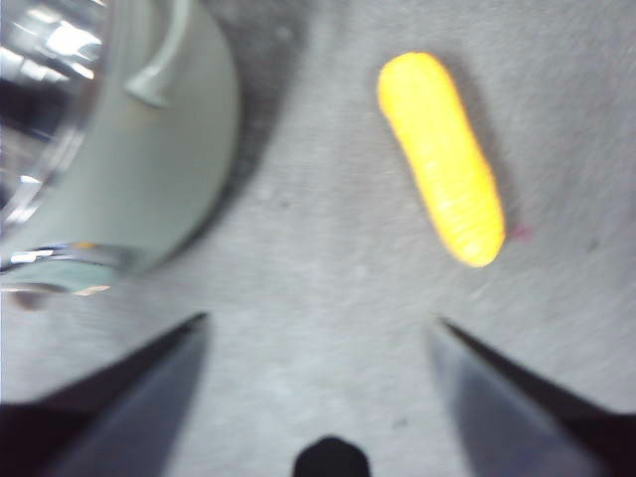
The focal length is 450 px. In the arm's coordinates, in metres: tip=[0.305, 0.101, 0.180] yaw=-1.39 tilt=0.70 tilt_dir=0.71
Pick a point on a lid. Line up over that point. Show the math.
Lid: at (54, 39)
Where the gripper would land: (432, 341)
Offset right in the picture ≈ -0.240 m
Offset up in the picture ≈ 0.206 m
Picture right, in the arm's axes = (cos(yaw), sin(yaw)) = (cos(-1.39), sin(-1.39)) = (0.180, -0.984)
Picture up, in the arm's axes = (-sin(yaw), cos(yaw)) = (0.984, 0.180)
Move = offset right × picture right + offset up × picture up = -0.240 × (0.180, -0.984) + 0.206 × (0.984, 0.180) = (0.160, 0.273) m
Target = tip + move = (0.305, 0.101) + (0.160, 0.273) = (0.465, 0.374) m
Length of the move = √(0.160² + 0.273²) = 0.316 m
Lined up before the move (within 0.02 m)? 0.316 ≥ 0.02, so no
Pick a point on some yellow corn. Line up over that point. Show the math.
Yellow corn: at (420, 103)
Where the gripper would land: (432, 341)
Offset right in the picture ≈ 0.006 m (as if seen from straight overhead; perspective puts the point's pixel left of the landing spot)
Offset up in the picture ≈ 0.137 m
Picture right, in the arm's axes = (cos(yaw), sin(yaw)) = (cos(-1.39), sin(-1.39)) = (0.180, -0.984)
Picture up, in the arm's axes = (-sin(yaw), cos(yaw)) = (0.984, 0.180)
Move = offset right × picture right + offset up × picture up = 0.006 × (0.180, -0.984) + 0.137 × (0.984, 0.180) = (0.136, 0.019) m
Target = tip + move = (0.305, 0.101) + (0.136, 0.019) = (0.441, 0.120) m
Length of the move = √(0.136² + 0.019²) = 0.137 m
Lined up before the move (within 0.02 m)? 0.137 ≥ 0.02, so no
